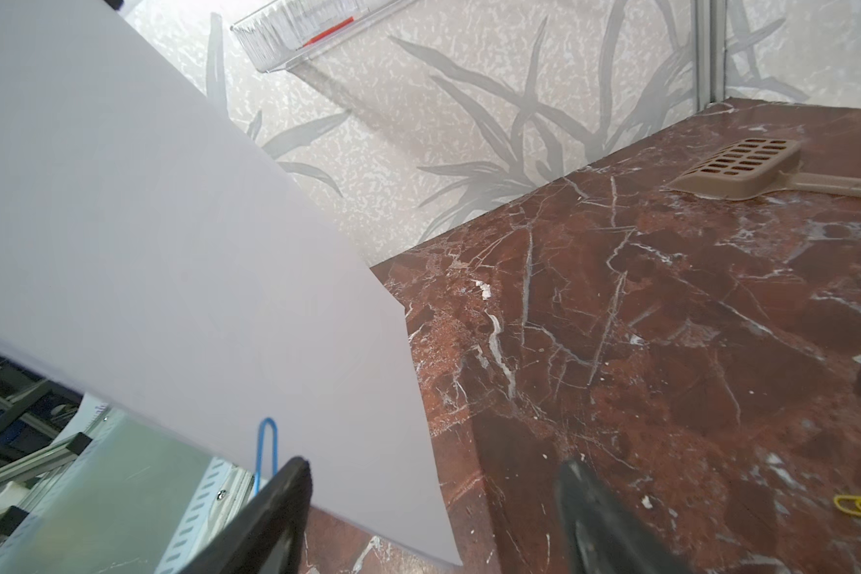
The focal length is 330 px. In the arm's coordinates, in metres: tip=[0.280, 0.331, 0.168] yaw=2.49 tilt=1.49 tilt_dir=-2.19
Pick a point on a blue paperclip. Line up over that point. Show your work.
Blue paperclip: pixel (265, 447)
Spot straight below the gripper: below the picture
Offset right in the picture: about -0.050 m
Offset up in the picture: about 0.008 m
Picture right, in the arm's axes = (cos(yaw), sin(yaw)) = (cos(2.49), sin(2.49)) = (-0.795, 0.606)
Picture up, in the arm's axes = (-sin(yaw), cos(yaw)) = (-0.606, -0.795)
Move = offset right * picture right + offset up * picture up = -0.050 * (-0.795, 0.606) + 0.008 * (-0.606, -0.795) = (0.035, -0.037) m
Goal = tip + move = (0.280, 0.331) + (0.035, -0.037) = (0.315, 0.294) m
Distance to move = sqrt(0.035^2 + (-0.037)^2) = 0.051 m
Lined up before the move (within 0.02 m)? 0.051 >= 0.02, so no
